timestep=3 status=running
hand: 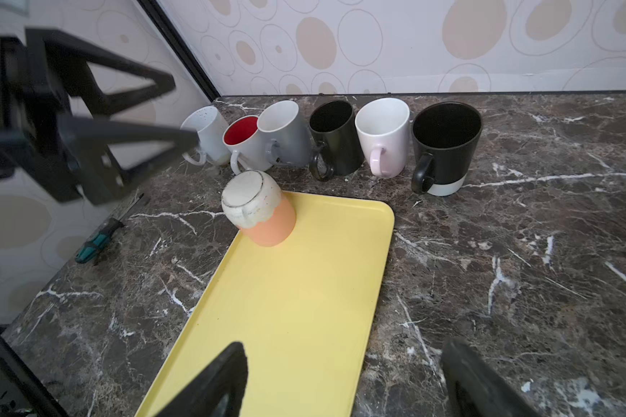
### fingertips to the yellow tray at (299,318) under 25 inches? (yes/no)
yes

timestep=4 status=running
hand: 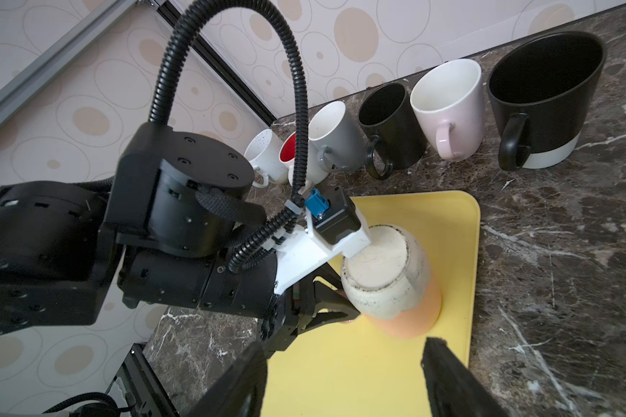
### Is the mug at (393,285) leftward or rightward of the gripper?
To center on the mug at (393,285), the arm must translate right.

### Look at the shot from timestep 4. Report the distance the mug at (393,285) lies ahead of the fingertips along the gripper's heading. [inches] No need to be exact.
The forward distance from the fingertips along the approach axis to the mug at (393,285) is 4 inches.

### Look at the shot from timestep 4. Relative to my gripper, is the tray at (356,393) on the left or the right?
The tray at (356,393) is positioned to the gripper's right.

